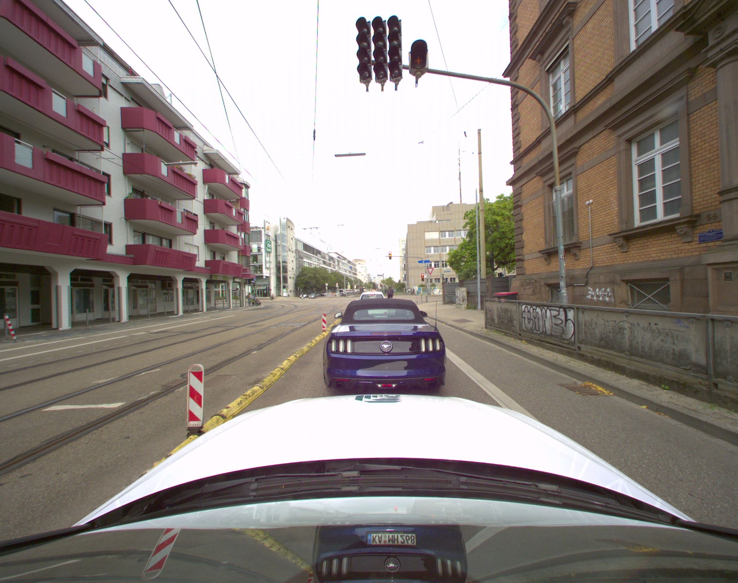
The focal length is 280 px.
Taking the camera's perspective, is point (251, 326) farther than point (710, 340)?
Yes

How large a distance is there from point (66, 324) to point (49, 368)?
10.6 meters

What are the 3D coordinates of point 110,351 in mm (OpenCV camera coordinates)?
(-7568, 1757, 7918)

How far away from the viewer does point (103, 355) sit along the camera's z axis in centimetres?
738

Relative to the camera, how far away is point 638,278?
22.1 ft

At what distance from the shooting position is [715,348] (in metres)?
3.25

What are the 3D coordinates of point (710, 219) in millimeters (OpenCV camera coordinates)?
(6696, -1380, 5493)

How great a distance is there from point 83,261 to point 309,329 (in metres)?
13.2

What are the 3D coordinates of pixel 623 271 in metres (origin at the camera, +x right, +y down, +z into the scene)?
(6.45, -0.48, 7.16)

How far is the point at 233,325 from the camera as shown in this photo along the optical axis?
13904mm

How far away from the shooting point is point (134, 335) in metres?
11.4

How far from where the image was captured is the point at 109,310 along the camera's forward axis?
1964 cm

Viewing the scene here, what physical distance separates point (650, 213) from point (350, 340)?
27.6 feet

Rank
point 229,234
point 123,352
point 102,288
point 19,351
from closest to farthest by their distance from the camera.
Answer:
1. point 123,352
2. point 19,351
3. point 102,288
4. point 229,234

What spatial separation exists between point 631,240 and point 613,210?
3.43 feet

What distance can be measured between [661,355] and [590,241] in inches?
224

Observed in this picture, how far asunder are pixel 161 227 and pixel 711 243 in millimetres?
25326

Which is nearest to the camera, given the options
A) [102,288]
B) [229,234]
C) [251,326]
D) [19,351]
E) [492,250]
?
[19,351]

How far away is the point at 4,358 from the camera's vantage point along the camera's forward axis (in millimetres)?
7645

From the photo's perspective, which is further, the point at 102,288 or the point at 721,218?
the point at 102,288

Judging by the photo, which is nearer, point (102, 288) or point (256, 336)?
point (256, 336)

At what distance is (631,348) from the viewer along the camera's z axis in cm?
432

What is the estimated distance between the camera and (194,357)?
6678 millimetres
